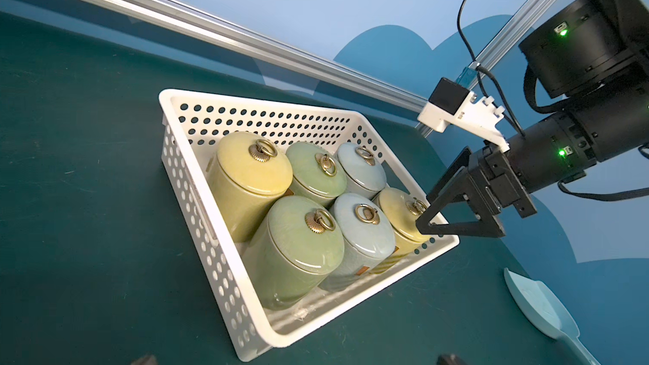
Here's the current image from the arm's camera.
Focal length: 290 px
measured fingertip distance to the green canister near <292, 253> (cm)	14
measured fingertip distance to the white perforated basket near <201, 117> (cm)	28
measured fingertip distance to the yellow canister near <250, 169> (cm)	18
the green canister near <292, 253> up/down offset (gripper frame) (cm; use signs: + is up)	-6
